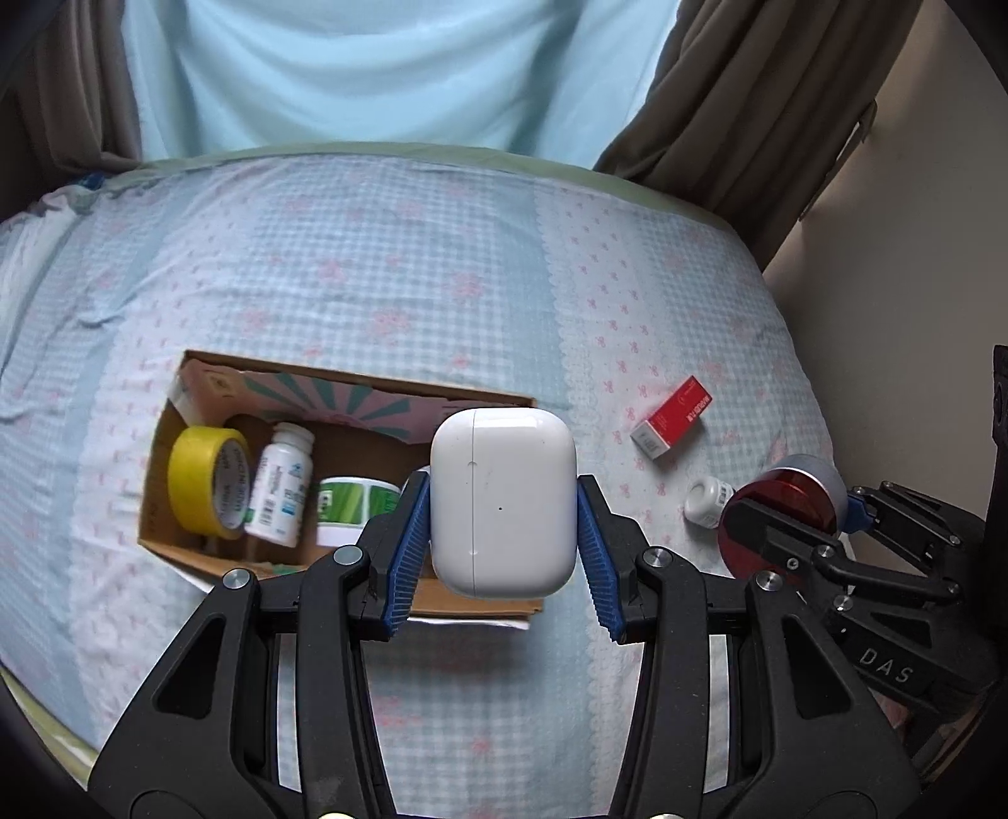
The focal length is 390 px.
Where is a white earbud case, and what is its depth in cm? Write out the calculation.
Position in the image: (503, 500)
Edges: (430, 504), (576, 503)
Size in pixels = √((576 − 430)² + (504 − 503)²) = 146 px
True size ≈ 4.6 cm
Distance = focal length × true size ÷ size in pixels = 390 × 4.6 ÷ 146 = 12.3 cm
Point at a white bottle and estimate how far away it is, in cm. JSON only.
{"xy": [280, 481], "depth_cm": 27.7}
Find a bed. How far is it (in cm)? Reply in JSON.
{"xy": [441, 283], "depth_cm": 46.2}
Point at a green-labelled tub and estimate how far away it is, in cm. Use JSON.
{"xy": [356, 504], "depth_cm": 26.8}
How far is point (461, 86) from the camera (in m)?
0.678
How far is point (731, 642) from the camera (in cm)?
6.7
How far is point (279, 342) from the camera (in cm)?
38.1
